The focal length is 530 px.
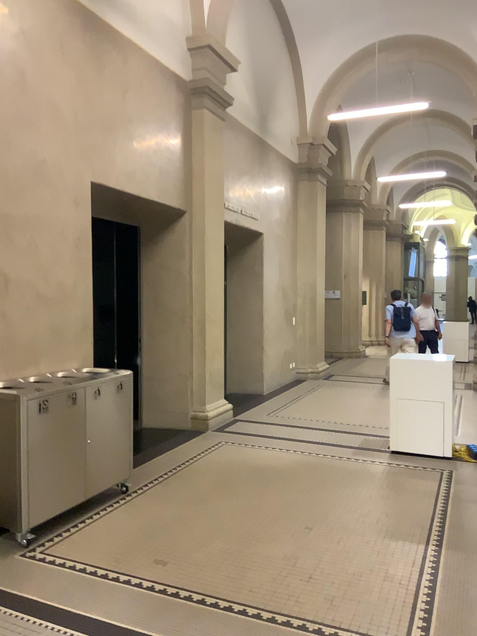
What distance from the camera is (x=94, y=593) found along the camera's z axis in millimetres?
2887

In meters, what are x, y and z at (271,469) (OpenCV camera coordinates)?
(0.31, 1.48, 4.92)

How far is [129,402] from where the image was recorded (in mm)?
4414

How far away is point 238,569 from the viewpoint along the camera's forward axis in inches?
123

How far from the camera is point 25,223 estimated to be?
4086mm

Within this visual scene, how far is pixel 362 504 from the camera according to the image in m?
4.07

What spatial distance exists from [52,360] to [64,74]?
243 centimetres

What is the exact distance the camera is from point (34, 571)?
10.3ft

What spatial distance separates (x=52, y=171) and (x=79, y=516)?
2.72 metres

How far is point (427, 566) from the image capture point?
3135mm

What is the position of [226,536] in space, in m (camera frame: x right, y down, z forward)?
(-0.08, 1.52, 3.55)

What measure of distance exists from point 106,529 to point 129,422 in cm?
96

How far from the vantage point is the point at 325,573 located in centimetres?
306

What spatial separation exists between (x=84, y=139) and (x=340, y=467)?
3819 millimetres

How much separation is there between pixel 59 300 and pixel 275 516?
2.46m

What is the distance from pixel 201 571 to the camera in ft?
10.2

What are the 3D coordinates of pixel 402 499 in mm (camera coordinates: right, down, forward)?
(1297, 1481, 4152)
